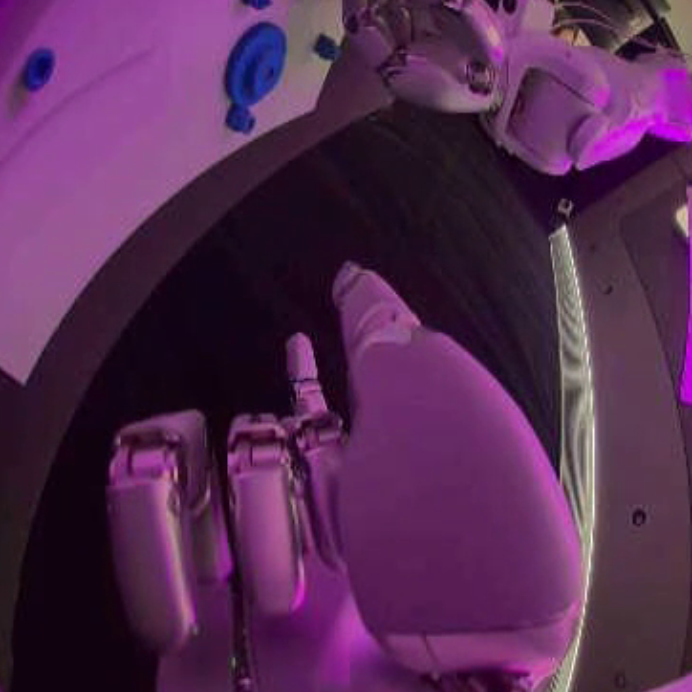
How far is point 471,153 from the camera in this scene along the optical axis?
164.8cm

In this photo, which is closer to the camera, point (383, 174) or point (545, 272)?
point (383, 174)

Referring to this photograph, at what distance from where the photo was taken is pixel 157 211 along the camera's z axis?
195mm

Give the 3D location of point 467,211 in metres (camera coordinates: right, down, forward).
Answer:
(0.681, -0.646, 1.334)

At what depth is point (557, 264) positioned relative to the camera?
1.816 m

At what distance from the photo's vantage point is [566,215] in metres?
1.892

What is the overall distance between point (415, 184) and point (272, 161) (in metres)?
1.038

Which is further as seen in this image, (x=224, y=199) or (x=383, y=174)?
(x=383, y=174)

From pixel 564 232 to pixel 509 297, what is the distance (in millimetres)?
1517

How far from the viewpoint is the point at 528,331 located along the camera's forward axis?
4.238ft

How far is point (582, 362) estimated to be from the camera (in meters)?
1.297

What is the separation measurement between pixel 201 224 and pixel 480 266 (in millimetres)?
1302

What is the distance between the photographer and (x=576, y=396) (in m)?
1.229

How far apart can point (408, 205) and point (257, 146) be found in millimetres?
954

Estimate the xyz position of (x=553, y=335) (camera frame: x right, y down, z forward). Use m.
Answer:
(1.455, -0.106, 1.460)

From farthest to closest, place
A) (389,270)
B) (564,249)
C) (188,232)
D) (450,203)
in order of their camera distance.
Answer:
(564,249) → (450,203) → (389,270) → (188,232)

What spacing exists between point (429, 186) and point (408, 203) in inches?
9.65

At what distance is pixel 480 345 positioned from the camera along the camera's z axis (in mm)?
1054

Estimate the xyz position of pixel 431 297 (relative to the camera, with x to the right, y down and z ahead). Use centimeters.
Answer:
(33.5, -16.1, 99.2)

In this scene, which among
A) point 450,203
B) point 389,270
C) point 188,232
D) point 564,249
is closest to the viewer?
point 188,232

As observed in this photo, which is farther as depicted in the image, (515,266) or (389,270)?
(515,266)

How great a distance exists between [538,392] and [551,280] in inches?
42.59

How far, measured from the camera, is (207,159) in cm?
21.3
